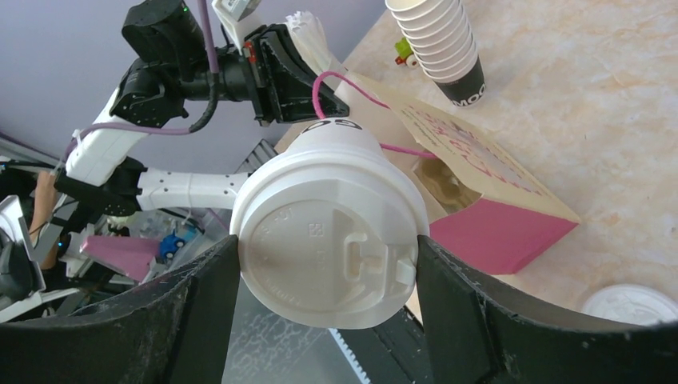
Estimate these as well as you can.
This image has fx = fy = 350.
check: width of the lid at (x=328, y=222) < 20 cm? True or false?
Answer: true
